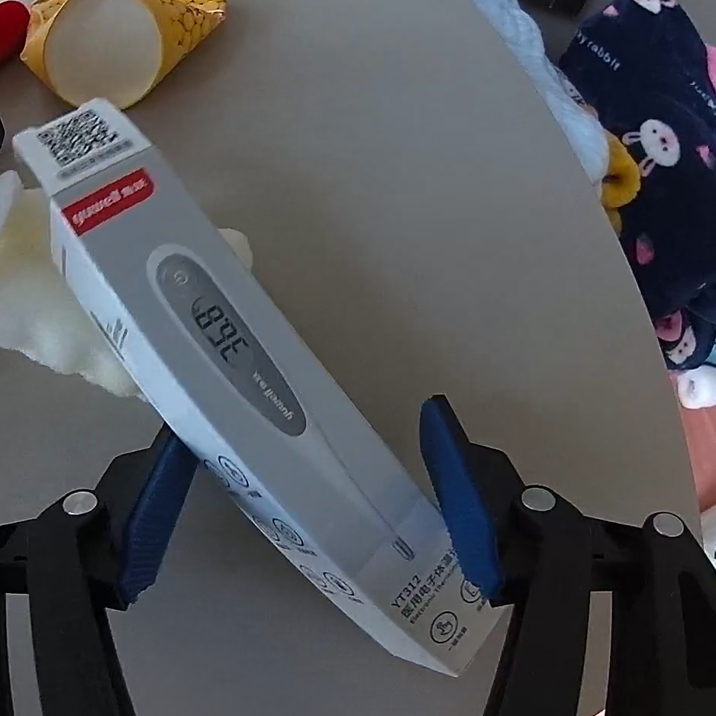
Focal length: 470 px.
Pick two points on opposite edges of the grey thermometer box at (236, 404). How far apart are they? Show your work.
Actual size ≈ 3.4 cm
Opposite edges: (186, 444), (308, 349)
Apparent size = √((308 - 186)² + (444 - 349)²) = 155 px
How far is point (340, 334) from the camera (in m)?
0.14
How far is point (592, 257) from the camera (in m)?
0.17
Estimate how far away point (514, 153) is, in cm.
18.8
